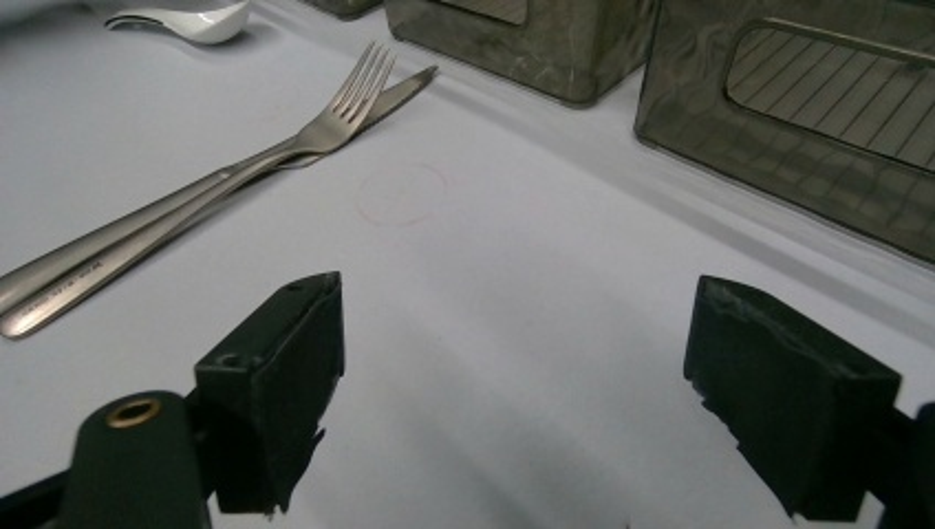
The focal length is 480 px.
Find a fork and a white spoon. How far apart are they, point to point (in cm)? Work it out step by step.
Fork: at (329, 131), depth ≈ 23.3 cm
White spoon: at (206, 27), depth ≈ 30.5 cm
Difference in the image plane ≈ 13.3 cm
Depth difference = 30.5 - 23.3 = 7.2 cm
Total distance = √(difference in the image plane² + depth difference²) = √(13.3² + 7.2²) = 15.1 cm
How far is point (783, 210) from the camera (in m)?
0.177
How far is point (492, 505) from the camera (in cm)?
12.2
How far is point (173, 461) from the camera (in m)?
0.052
